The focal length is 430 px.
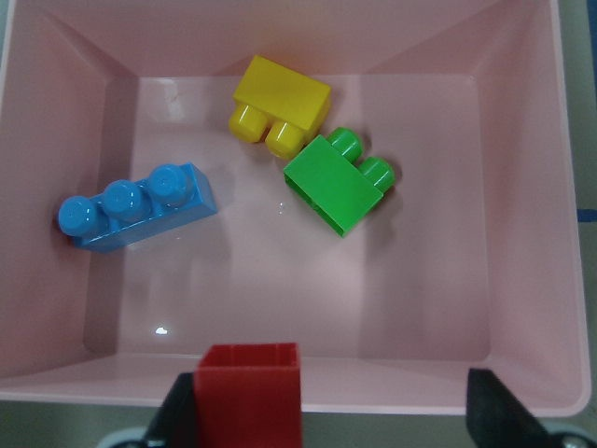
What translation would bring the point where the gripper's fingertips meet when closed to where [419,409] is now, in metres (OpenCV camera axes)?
(0.046, 0.033, 0.051)

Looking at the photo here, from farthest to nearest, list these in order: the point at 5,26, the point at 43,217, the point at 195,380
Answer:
the point at 5,26 > the point at 43,217 > the point at 195,380

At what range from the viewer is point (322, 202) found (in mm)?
300

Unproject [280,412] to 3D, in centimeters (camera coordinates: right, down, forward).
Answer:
(-0.6, 5.5, 12.8)

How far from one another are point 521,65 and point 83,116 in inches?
12.27

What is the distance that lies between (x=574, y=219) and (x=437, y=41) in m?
0.156

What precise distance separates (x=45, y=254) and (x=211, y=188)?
0.123m

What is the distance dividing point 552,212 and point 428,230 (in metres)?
0.098

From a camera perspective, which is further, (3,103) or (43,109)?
(43,109)

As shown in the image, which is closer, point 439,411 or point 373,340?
point 439,411

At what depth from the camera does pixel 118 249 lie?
0.335 meters

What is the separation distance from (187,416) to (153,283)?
222mm

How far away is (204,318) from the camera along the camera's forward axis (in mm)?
325

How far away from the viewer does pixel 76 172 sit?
0.322m

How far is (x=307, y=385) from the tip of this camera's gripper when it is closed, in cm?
9.4

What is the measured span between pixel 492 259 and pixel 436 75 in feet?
0.492

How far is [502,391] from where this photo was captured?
0.413 feet

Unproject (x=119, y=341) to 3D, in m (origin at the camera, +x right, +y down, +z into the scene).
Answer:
(-0.135, 0.088, 0.325)

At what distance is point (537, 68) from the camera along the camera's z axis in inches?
10.07

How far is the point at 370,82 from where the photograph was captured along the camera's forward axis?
34.7 cm

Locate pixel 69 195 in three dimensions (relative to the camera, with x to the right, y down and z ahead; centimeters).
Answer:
(-16.7, -2.1, 31.4)

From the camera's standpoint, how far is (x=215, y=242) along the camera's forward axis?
33.3 centimetres

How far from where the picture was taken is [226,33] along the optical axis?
0.300 meters

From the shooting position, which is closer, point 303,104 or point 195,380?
point 195,380

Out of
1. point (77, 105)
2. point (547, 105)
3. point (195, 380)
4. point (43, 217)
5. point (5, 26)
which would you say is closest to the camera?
point (195, 380)

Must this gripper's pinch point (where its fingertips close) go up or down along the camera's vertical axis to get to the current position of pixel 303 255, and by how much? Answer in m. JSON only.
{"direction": "up", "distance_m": 0.034}

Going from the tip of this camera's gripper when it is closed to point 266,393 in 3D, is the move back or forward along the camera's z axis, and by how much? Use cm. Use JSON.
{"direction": "back", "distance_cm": 3.3}
